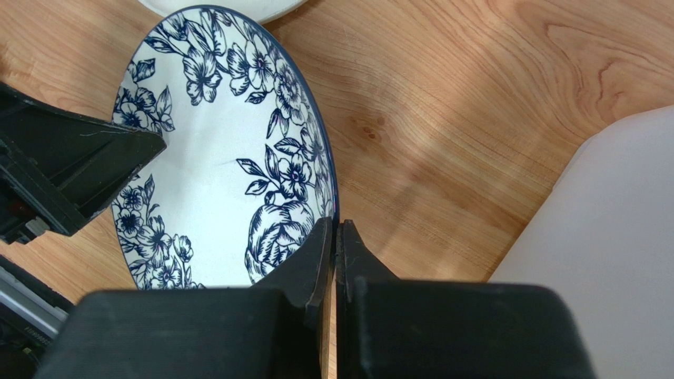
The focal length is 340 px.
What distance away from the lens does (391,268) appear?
0.241 m

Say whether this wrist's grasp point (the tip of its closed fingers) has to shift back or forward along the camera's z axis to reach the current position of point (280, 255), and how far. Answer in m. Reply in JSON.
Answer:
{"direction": "forward", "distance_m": 0.040}

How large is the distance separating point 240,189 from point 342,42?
0.115 meters

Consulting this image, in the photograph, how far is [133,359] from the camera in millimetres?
30

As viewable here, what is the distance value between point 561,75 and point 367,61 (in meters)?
0.116

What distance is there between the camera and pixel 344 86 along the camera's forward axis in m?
0.226

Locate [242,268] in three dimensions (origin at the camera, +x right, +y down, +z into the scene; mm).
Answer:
(-55, 49, 206)

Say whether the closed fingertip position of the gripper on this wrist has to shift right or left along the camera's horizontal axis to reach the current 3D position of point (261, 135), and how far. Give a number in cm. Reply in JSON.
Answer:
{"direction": "left", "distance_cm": 3.9}

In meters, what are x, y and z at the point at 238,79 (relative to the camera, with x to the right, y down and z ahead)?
(-0.053, -0.062, 0.193)

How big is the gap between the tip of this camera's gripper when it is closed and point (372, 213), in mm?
92

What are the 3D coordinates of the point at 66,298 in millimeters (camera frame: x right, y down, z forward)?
(-245, 101, 310)

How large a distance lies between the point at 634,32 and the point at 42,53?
1.342 ft

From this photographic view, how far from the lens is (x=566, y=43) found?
0.195 m

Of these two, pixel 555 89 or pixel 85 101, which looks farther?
pixel 85 101

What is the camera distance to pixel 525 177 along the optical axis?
213 mm

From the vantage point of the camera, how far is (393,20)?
21.2cm

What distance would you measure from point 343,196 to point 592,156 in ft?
0.508

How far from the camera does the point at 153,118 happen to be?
233 mm

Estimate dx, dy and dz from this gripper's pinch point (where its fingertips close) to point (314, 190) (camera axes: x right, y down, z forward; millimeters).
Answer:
(-8, -16, 18)

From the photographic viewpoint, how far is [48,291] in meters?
0.315

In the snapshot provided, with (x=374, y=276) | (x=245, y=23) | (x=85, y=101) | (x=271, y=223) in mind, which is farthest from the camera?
(x=85, y=101)

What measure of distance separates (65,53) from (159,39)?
0.383ft

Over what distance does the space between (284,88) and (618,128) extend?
19.4 cm

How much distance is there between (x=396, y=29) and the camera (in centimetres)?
21.3

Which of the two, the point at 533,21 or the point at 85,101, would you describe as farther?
the point at 85,101

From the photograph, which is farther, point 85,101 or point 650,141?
point 85,101

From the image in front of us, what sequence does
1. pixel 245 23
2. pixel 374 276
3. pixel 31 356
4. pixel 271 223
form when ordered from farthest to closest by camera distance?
1. pixel 31 356
2. pixel 271 223
3. pixel 245 23
4. pixel 374 276
